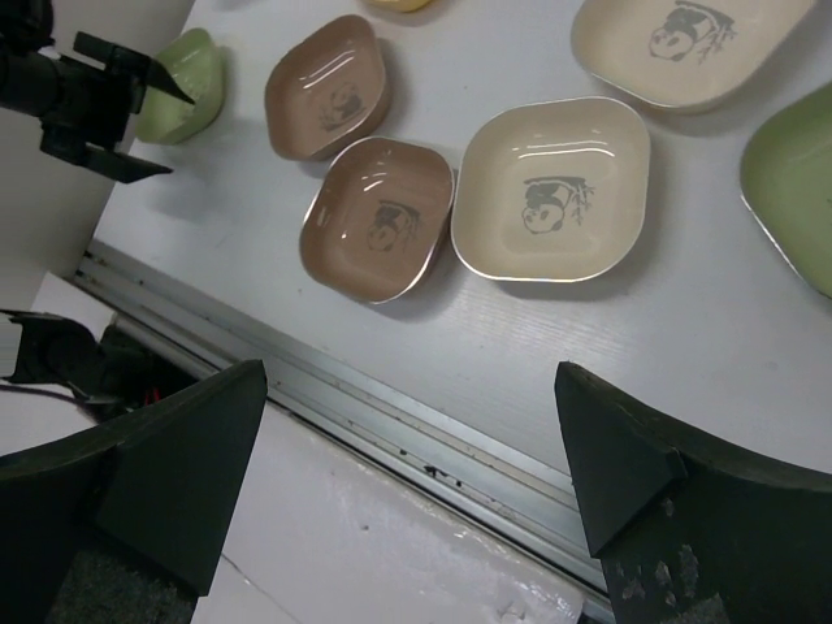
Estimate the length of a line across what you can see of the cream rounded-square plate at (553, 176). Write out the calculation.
Real span ≈ 13.9 cm
Edge pixels: (550, 103), (550, 281)
Span in the image = 281 − 103 = 178 px
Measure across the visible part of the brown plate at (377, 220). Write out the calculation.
Real span ≈ 14.5 cm
Edge pixels: (345, 292), (412, 144)
Span in the image = √((412 − 345)² + (292 − 144)²) = 162 px
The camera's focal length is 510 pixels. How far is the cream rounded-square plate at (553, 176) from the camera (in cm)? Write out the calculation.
Distance = focal length × real span / span in the image = 510 × 13.9 / 178 = 39.8 cm
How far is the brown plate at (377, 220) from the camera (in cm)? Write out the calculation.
Distance = focal length × real span / span in the image = 510 × 14.5 / 162 = 45.6 cm
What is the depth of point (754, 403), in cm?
31.6
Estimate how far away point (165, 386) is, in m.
0.558
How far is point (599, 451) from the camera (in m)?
0.111
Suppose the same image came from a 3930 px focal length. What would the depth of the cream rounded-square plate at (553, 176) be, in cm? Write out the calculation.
Distance = focal length × real span / span in the image = 3930 × 13.9 / 178 = 306.9 cm
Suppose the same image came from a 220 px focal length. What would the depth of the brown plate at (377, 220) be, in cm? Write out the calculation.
Distance = focal length × real span / span in the image = 220 × 14.5 / 162 = 19.7 cm
